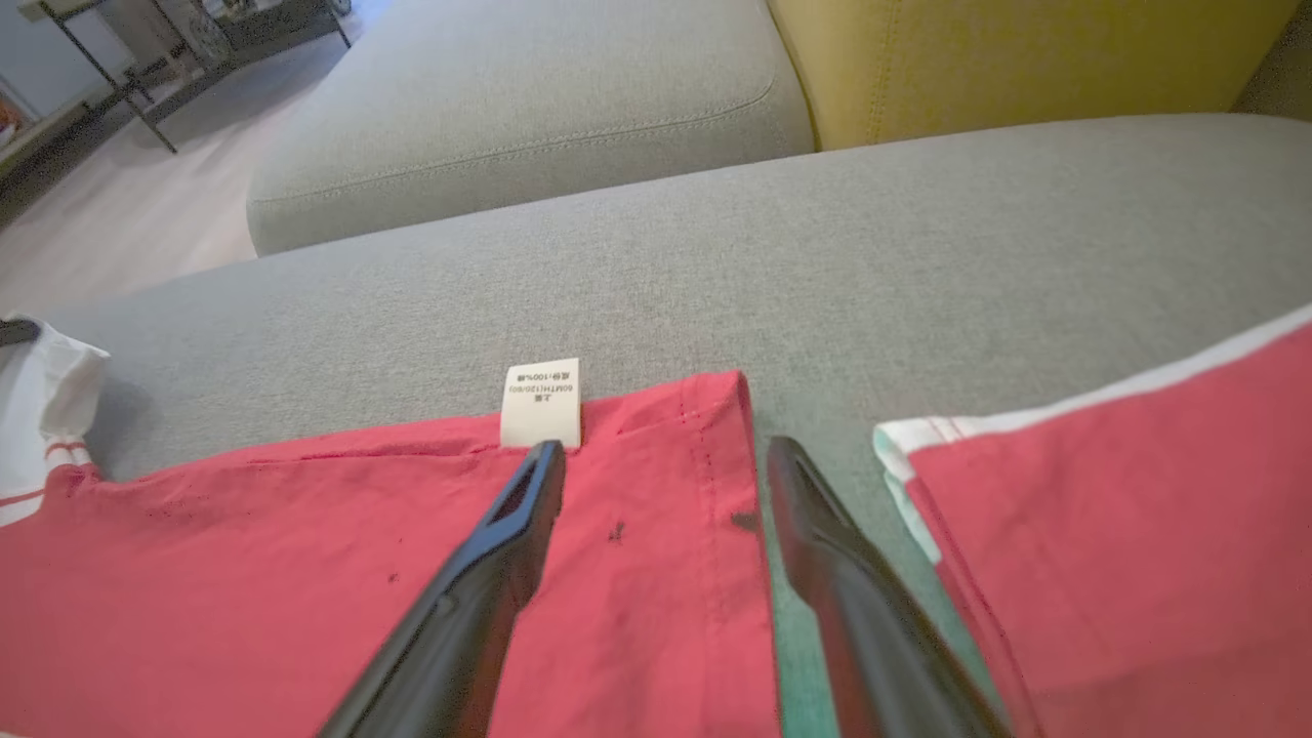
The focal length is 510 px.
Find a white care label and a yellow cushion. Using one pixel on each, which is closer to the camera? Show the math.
White care label: at (540, 403), depth ≈ 17.1 cm
Yellow cushion: at (1024, 51), depth ≈ 32.1 cm
Compare the depths: 17.1 < 32.1
Answer: white care label
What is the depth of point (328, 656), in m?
0.142
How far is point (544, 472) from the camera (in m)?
0.099
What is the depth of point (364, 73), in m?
0.515
